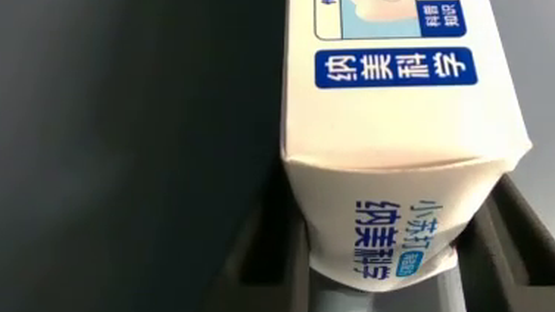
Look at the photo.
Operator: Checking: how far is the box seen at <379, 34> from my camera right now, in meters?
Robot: 0.085 meters
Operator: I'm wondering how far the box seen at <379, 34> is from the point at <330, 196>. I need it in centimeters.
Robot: 3.0 centimeters
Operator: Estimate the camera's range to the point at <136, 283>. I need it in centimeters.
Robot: 14.5 centimeters
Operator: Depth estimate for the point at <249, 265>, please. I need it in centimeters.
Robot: 8.6 centimeters
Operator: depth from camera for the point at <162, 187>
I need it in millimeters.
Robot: 159 millimeters
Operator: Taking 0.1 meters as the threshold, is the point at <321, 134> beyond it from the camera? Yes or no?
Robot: no
